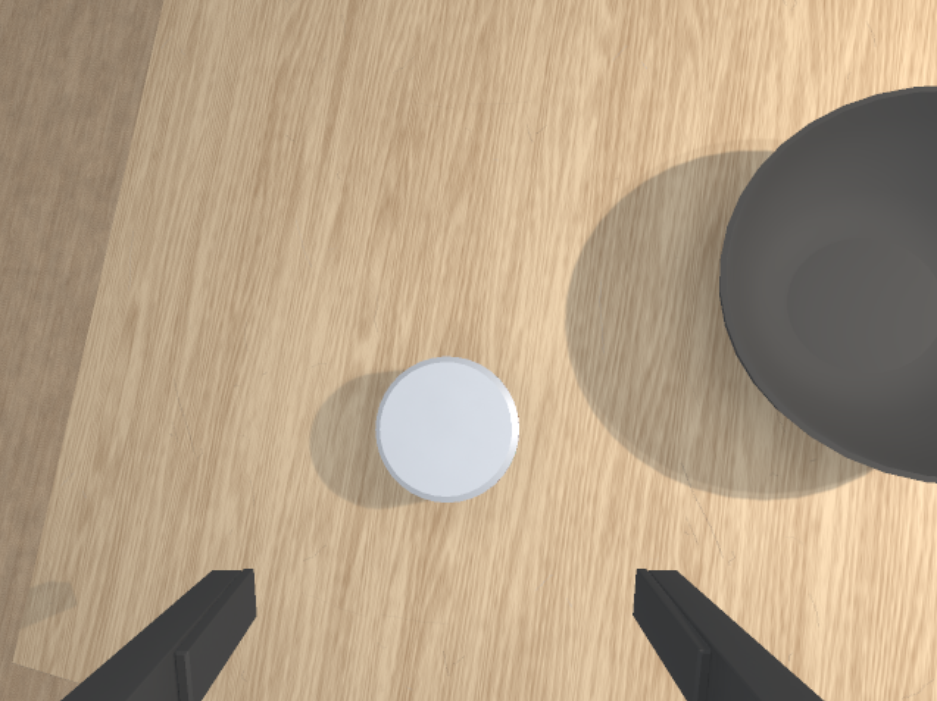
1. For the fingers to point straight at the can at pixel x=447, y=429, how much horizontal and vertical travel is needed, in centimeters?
Along its own axes, the gripper should go toward the can at pixel x=447, y=429 by 0.0 cm right and 0.2 cm up.
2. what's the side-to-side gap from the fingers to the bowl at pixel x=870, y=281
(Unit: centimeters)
The lateral move that lines the hand up with the bowl at pixel x=870, y=281 is 24.6 cm right.
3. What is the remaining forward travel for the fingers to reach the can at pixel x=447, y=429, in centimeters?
Looking down the gripper's axis, the fingertips are behind the can at pixel x=447, y=429 by 14.7 cm.
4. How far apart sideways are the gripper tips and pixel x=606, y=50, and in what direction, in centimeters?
To be in line with pixel x=606, y=50, the fingertips should slide 10.8 cm right.
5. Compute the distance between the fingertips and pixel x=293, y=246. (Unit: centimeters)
Pixel x=293, y=246 sits 28.2 cm from the gripper's fingertips.
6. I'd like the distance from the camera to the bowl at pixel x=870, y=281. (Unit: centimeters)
Seen from the camera, the bowl at pixel x=870, y=281 lies at a depth of 25.1 cm.
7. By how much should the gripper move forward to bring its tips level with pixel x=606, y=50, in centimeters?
The axial distance from the jaws to pixel x=606, y=50 is 22.7 cm.
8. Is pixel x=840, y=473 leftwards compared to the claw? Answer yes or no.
no
